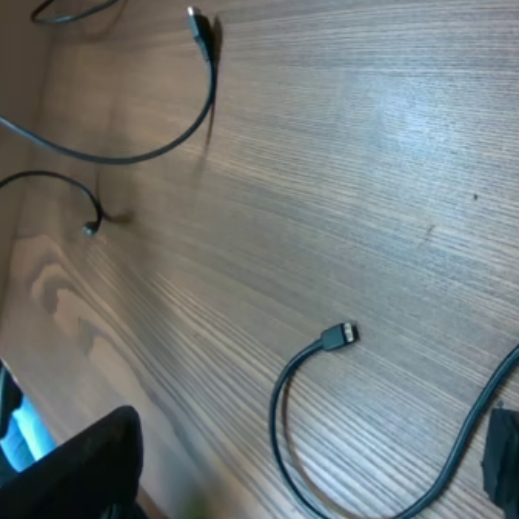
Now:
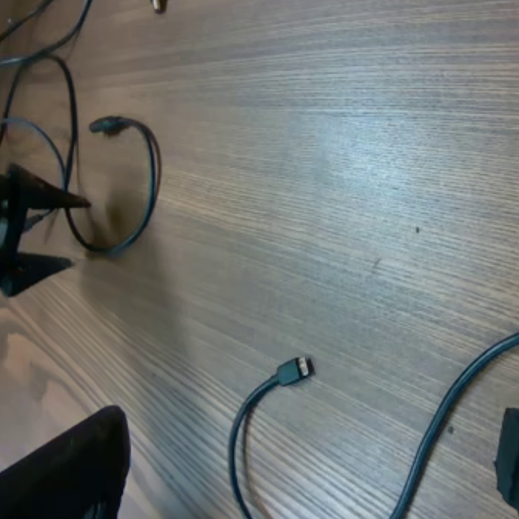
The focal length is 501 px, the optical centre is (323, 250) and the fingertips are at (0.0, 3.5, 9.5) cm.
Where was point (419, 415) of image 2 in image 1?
[468, 387]
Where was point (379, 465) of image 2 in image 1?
[422, 435]
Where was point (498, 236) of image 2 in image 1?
out of view
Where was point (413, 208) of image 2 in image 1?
[472, 174]
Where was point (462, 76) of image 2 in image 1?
out of view
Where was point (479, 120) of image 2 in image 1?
out of view
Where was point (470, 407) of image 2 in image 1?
out of view
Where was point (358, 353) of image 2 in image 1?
[405, 321]
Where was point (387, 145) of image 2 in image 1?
[447, 107]
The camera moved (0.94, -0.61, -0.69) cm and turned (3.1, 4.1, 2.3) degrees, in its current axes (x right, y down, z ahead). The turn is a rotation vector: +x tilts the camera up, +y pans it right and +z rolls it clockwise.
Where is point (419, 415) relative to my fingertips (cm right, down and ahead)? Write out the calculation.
Same point in image 1: (468, 387)
Lens distortion: small
Corrected for the turn = (468, 387) rotated by (-3.1, -4.1, -2.3) degrees = (438, 409)
Shift in x = 438 − 419 = 19 px
Pixels from centre = 438 − 323 = 115 px
Depth = (focal length × move right − pixels from centre × move ahead) ÷ shift = (501 × 0.94 − 115 × (-0.69)) ÷ 19 = (470.94 − (-79.35)) ÷ 19 = 550.29 ÷ 19 = 29.0 cm
Right of the camera = (x − centre x) × depth ÷ focal length = (419 − 323) × 29.0 ÷ 501 = 5.6 cm
Down from the camera = (y − centre y) × depth ÷ focal length = (415 − 250) × 29.0 ÷ 501 = 9.6 cm
From the fingertips = (right, down, depth) − fingertips = (5.6, 9.6, 29.0) − (0.0, 3.5, 9.5) = (5.6, 6.1, 19.5) cm
If I closed now, would that point be between the fingertips? no
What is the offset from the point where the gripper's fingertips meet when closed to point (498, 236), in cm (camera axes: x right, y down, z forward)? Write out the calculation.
Same point in image 1: out of view, so can't triangulate
Depth by eye ≈ 27.6 cm
Right of the camera = (x − centre x) × depth ÷ focal length = (498 − 323) × 27.6 ÷ 501 = 9.6 cm
Down from the camera = (y − centre y) × depth ÷ focal length = (236 − 250) × 27.6 ÷ 501 = -0.8 cm
From the fingertips = (right, down, depth) − fingertips = (9.6, -0.8, 27.6) − (0.0, 3.5, 9.5) = (9.6, -4.3, 18.1) cm
If I closed now, would that point be between the fingertips? no
